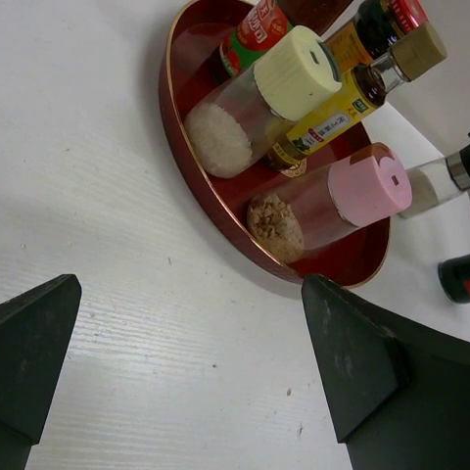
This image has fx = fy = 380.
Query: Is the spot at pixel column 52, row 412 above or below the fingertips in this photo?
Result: below
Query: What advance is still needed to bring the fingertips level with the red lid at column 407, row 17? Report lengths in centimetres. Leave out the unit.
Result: 25.5
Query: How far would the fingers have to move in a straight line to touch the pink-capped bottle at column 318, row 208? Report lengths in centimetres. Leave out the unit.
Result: 14.7
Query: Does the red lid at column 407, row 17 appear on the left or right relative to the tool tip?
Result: right
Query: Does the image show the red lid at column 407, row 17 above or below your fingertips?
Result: above
